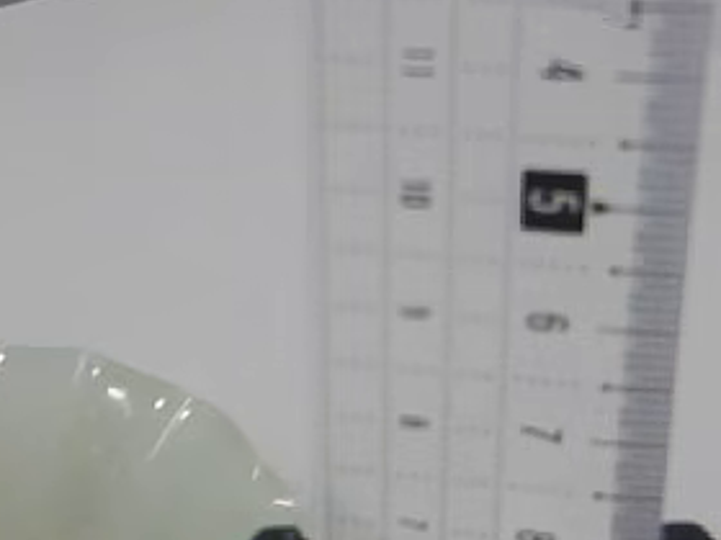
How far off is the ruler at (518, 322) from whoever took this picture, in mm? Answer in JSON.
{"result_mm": 99}
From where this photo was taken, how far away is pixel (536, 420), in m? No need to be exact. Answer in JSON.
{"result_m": 0.10}
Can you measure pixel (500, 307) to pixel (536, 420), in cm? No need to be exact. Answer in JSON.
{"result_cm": 1}
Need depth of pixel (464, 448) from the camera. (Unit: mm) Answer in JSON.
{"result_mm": 104}
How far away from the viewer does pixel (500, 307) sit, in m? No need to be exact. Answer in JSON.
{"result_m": 0.10}
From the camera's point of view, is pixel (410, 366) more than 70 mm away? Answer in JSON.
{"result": true}
